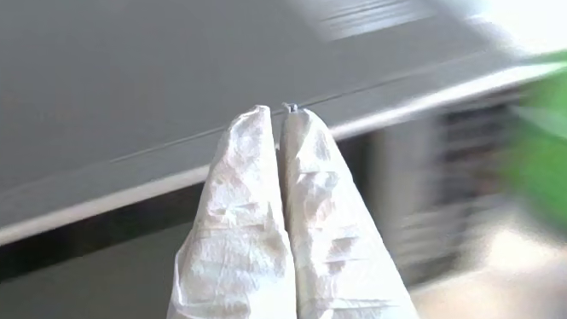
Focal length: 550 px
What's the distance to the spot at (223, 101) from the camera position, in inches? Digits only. 13.7
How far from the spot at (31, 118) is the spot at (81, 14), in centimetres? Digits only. 12.3
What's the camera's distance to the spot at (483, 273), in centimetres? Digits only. 58.3
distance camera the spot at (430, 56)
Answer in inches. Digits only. 14.8
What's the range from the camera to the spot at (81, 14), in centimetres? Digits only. 42.7
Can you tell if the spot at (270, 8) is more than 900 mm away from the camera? No
